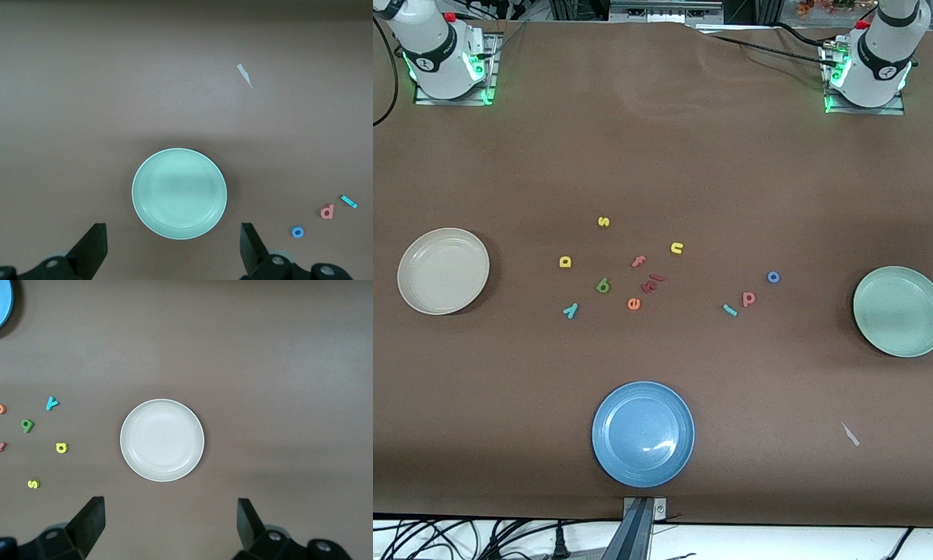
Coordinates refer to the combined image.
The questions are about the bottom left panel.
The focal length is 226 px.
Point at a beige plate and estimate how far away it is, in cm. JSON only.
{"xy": [162, 440], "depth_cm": 55.2}
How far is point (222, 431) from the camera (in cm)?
54.9
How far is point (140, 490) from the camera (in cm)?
57.4
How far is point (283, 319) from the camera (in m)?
0.514
